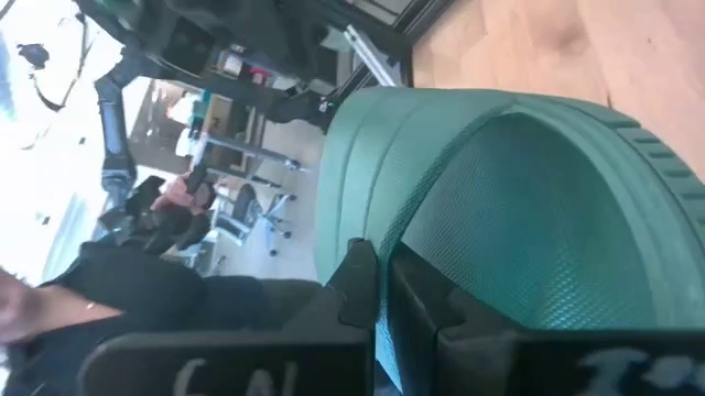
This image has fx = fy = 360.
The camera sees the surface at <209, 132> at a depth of 3.362m.
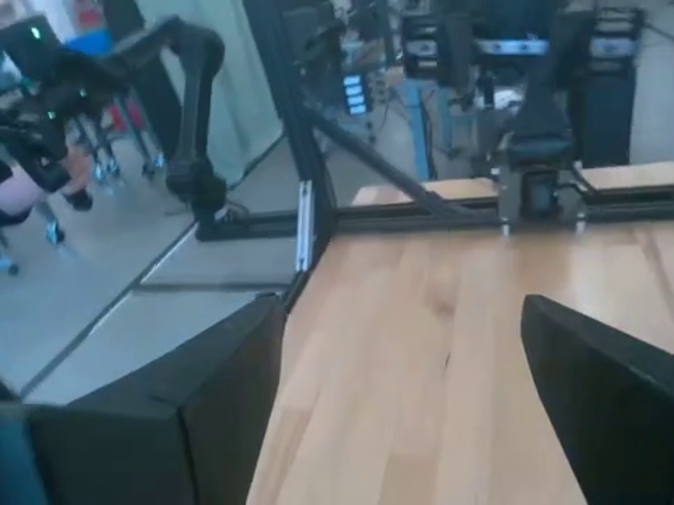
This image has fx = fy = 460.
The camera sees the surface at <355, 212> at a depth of 0.833m.
